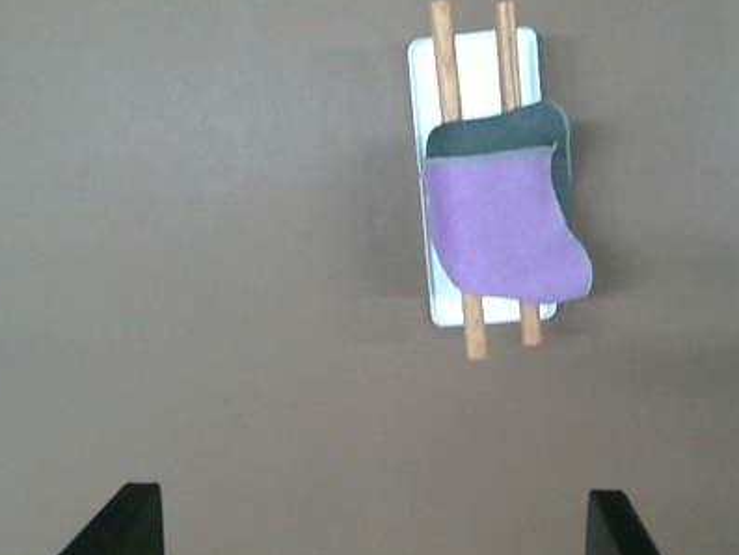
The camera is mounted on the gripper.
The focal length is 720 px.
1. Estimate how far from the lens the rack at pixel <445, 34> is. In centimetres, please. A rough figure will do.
47
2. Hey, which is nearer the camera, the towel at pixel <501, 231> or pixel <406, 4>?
towel at pixel <501, 231>
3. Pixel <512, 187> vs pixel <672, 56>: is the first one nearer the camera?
yep
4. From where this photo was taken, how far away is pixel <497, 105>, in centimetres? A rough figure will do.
58
